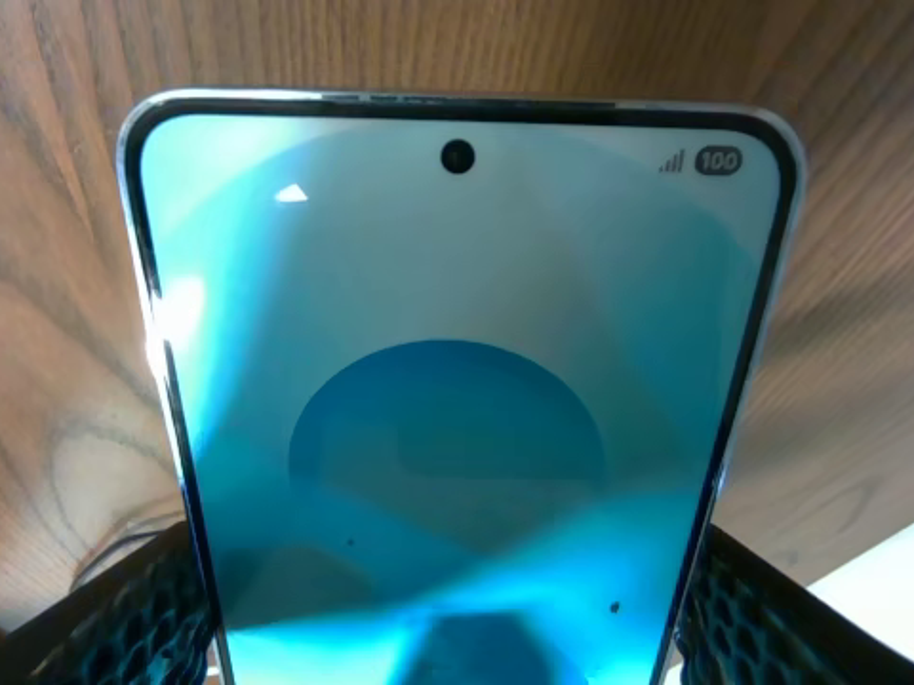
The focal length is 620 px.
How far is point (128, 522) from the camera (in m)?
0.345
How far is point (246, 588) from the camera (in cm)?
9.0
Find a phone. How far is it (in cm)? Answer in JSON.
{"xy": [459, 276], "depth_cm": 6.9}
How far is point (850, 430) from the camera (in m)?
0.353
